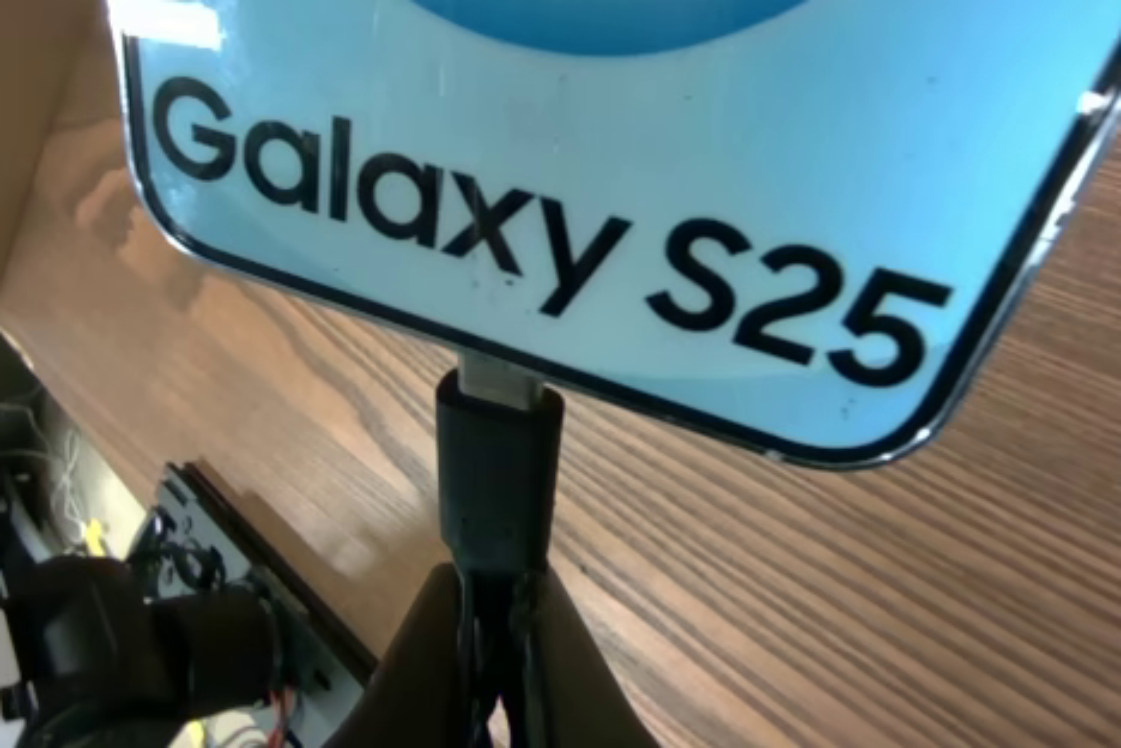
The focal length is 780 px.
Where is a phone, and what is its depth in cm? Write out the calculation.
Pixel: (552, 101)
Edge pixels: (135, 177), (1088, 177)
Size in pixels = 1088 − 135 = 953 px
True size ≈ 7.2 cm
Depth = focal length × true size ÷ size in pixels = 780 × 7.2 ÷ 953 = 5.9 cm
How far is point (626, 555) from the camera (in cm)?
33.3
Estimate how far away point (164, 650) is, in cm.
36.2
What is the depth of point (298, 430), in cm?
47.1
